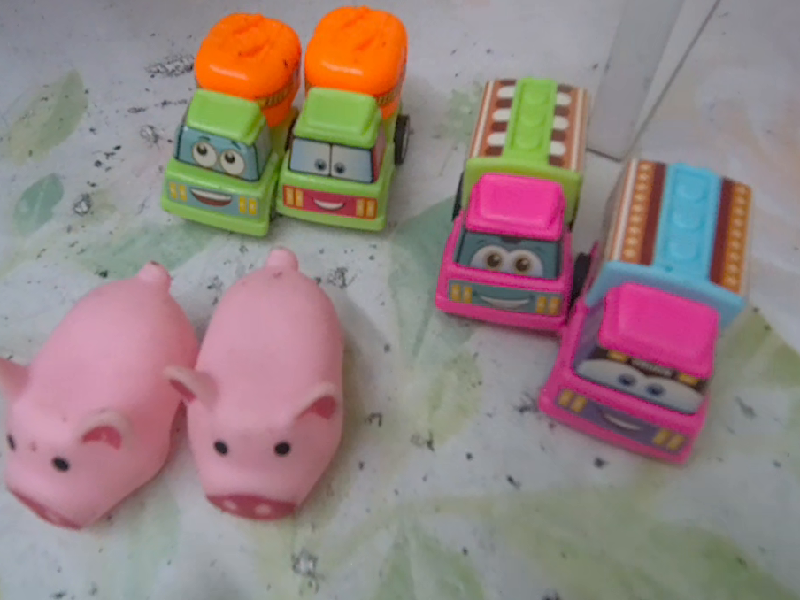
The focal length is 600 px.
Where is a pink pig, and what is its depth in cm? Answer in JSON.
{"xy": [95, 407], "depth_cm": 10.9}
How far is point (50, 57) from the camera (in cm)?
21.6
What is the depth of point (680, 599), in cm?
11.0
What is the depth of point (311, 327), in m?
0.12
